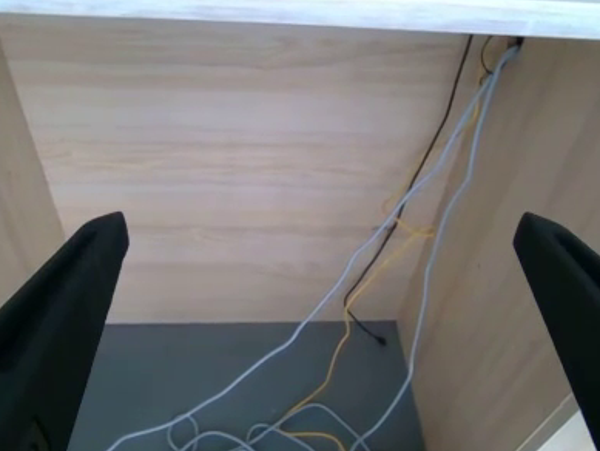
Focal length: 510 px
depth from camera for point (x=145, y=292)
Answer in m.

1.132

How far away from the viewer does point (x=145, y=346) sit, in m?

1.164

Estimate, in the real 3D scene, the distance from point (x=60, y=73) to point (x=384, y=403). Answer in m.

0.885

Find which of point (x=198, y=308) and point (x=60, y=73) lies farther from the camera.

point (x=198, y=308)

